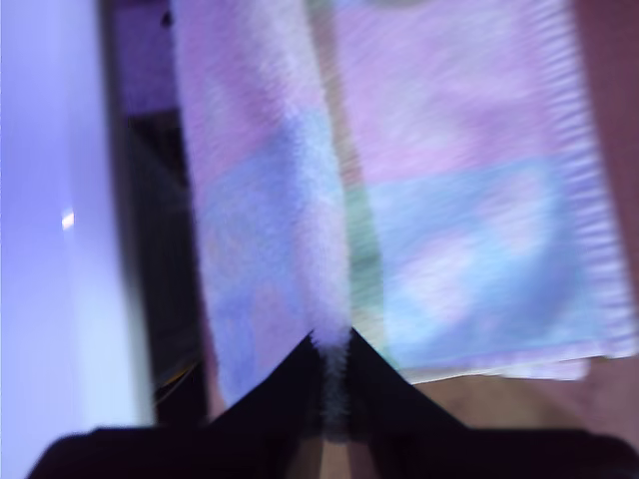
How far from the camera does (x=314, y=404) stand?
9.6cm

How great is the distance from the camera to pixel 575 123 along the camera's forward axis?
19.0 centimetres

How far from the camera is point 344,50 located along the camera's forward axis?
0.195 m

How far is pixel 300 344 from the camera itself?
11.4cm

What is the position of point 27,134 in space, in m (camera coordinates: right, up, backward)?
(-0.132, 0.048, -0.201)

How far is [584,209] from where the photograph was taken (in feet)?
0.613

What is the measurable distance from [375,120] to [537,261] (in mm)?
88

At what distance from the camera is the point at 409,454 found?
6.0 centimetres

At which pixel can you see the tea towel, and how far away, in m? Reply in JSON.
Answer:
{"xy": [449, 200], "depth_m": 0.184}

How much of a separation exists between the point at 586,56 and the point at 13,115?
252mm

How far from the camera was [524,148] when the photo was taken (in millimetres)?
189

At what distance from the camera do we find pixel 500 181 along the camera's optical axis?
0.614 feet

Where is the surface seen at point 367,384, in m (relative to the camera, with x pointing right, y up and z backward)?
(0.009, -0.029, -0.093)

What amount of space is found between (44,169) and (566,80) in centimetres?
22.8

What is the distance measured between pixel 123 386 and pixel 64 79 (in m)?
0.137
